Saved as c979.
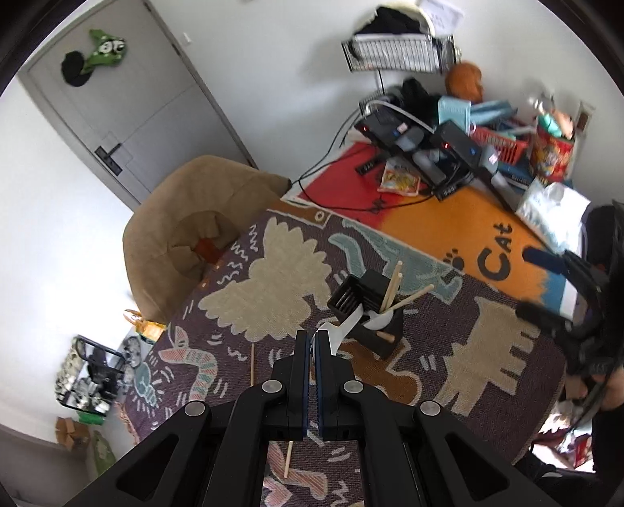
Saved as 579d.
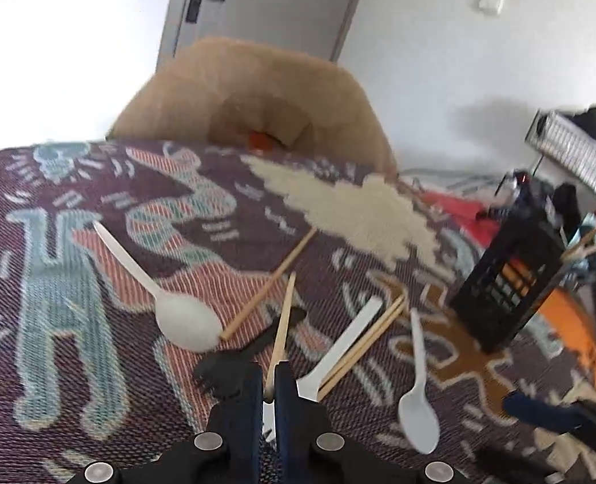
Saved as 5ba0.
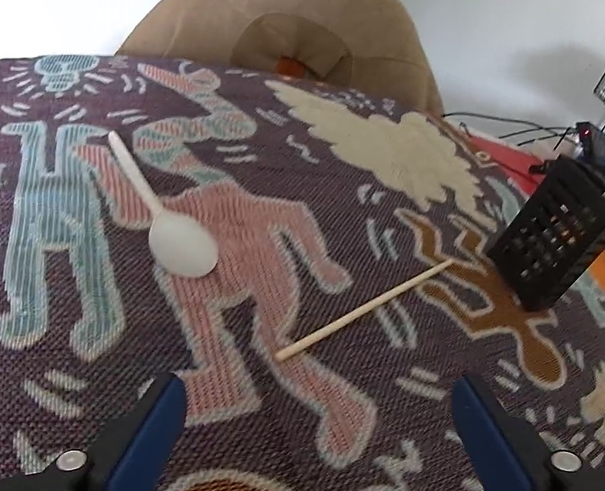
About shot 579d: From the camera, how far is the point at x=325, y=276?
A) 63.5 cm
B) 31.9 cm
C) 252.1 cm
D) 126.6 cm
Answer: B) 31.9 cm
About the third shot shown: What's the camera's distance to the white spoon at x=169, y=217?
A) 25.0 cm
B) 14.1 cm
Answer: A) 25.0 cm
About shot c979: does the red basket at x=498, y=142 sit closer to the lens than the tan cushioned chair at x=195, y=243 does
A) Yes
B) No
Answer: A) Yes
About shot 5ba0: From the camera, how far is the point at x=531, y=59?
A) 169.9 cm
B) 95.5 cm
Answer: B) 95.5 cm
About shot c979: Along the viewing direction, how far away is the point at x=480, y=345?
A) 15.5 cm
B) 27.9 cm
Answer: B) 27.9 cm
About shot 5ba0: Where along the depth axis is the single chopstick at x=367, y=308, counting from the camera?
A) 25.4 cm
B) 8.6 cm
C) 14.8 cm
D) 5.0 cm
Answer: A) 25.4 cm
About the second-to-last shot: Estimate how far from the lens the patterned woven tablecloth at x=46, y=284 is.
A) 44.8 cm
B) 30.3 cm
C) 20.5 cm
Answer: C) 20.5 cm
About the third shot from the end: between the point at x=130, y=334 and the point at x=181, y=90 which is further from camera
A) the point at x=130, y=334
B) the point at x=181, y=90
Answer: A) the point at x=130, y=334
